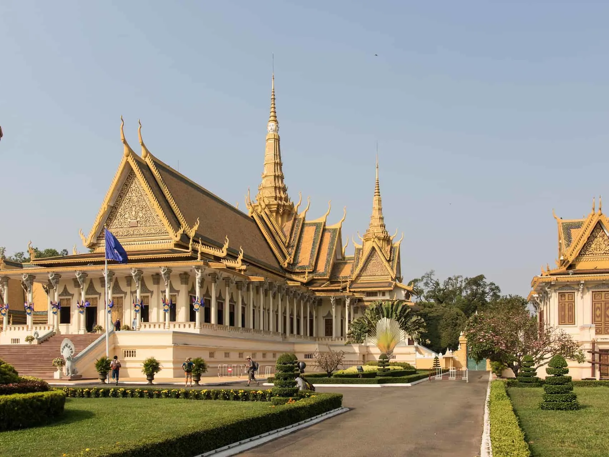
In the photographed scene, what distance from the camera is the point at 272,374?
113 feet

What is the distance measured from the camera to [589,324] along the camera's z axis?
3431 centimetres

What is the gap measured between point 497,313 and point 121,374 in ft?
58.8

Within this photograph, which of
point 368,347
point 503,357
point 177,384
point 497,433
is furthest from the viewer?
point 368,347

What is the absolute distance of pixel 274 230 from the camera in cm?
5381

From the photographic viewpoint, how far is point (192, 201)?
39.0m

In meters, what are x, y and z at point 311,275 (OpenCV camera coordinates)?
(0.55, 3.41, 52.16)

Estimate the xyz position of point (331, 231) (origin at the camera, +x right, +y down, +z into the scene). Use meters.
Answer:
(2.16, 0.24, 56.19)

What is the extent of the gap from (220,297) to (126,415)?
2288 cm

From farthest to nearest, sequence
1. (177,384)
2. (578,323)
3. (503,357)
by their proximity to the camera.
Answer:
(578,323) → (503,357) → (177,384)

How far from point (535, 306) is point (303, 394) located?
36031mm

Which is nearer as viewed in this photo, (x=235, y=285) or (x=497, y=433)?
(x=497, y=433)

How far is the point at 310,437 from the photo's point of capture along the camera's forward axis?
12258 mm

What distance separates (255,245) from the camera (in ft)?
155

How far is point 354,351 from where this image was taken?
44.6m

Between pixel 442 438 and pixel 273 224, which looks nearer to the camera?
pixel 442 438

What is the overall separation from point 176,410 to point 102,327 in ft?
60.2

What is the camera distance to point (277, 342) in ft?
128

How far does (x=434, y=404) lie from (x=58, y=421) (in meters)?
10.2

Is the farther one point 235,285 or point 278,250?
point 278,250

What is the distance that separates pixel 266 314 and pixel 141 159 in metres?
12.6

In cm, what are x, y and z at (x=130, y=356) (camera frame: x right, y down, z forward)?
(-674, 493, 2753)

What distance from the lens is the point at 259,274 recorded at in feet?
136
